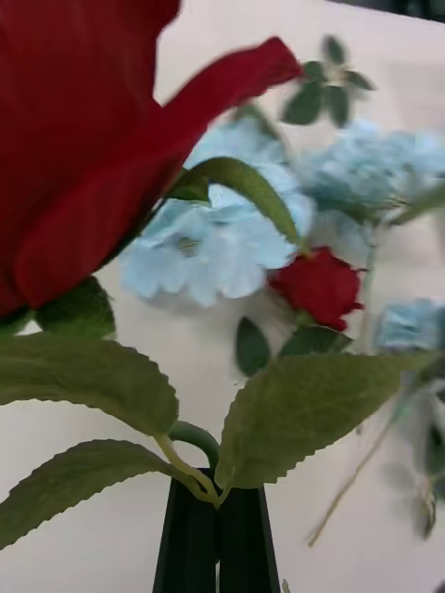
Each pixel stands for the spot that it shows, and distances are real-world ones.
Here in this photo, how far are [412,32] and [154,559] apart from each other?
734 mm

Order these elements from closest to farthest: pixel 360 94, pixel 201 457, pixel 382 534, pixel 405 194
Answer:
pixel 201 457, pixel 405 194, pixel 382 534, pixel 360 94

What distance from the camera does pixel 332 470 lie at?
36.9 cm

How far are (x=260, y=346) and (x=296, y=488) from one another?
14.3 centimetres

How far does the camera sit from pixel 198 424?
315mm

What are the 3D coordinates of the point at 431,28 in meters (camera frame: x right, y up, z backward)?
(0.327, 0.418, -0.559)

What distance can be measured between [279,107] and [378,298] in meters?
0.249

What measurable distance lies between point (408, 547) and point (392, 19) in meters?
0.691

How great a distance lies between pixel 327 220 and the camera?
1.354 ft

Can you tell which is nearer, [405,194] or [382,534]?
[405,194]

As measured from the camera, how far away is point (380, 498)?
0.391 meters

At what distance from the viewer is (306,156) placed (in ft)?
1.353

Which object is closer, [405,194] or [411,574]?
[405,194]

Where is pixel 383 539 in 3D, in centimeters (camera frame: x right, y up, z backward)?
(17.5, -26.2, -38.6)

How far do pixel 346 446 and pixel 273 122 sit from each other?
0.357 m

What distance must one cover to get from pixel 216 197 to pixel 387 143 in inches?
7.27

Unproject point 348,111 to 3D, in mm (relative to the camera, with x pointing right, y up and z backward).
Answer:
(158, 230, -447)

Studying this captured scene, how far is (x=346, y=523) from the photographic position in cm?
36.8

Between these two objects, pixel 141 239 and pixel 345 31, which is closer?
pixel 141 239

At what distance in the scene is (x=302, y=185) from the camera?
1.249ft

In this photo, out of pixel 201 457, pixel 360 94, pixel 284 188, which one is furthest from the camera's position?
pixel 360 94

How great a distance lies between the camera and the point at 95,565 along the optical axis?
0.267 m

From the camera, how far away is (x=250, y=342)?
1.111 feet
